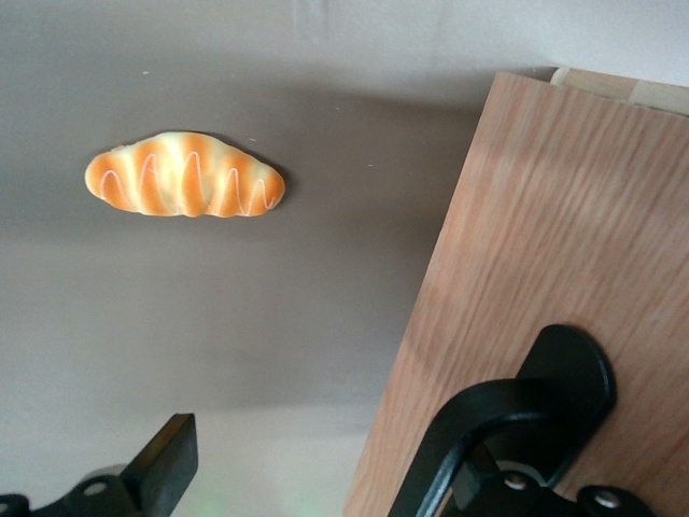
Compared with the jaws, is the small orange striped bread roll @ (185, 175) on the left or the right? Tell me briefly.
Answer: Looks like left.
What is the depth gap between the gripper fingertips and the small orange striped bread roll @ (185, 175), along the approach direction only? Measure in m. Tell me briefly.
Answer: Estimated 0.141 m.
Where along the depth axis is the handle @ (507, 420), counting from the camera? Measure in m. Tell me briefly.
Answer: It's roughly 0.118 m from the lens.
how much left or right till im lined up with the handle @ (507, 420)
Measure in m. Tell me briefly.
Answer: It comes to 0.057 m to the right.
How far is the small orange striped bread roll @ (185, 175) from the tool's pointing line, up or down, in the wrist camera image? Measure in m. Tell me briefly.
Answer: Shift 0.092 m up to line up.
